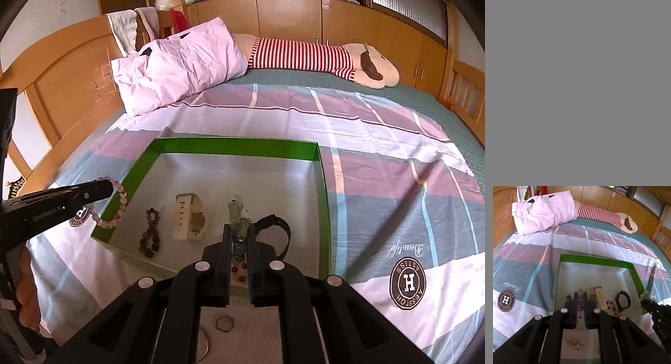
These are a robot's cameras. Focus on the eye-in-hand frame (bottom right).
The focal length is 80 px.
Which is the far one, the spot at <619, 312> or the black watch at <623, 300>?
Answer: black watch at <623, 300>
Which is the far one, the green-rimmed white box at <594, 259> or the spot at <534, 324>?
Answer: green-rimmed white box at <594, 259>
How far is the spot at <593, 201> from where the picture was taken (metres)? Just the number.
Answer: 0.792
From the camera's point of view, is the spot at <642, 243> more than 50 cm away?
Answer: Yes.
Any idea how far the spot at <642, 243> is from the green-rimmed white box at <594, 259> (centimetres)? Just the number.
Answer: 70.7
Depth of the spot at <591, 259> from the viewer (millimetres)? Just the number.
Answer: 275
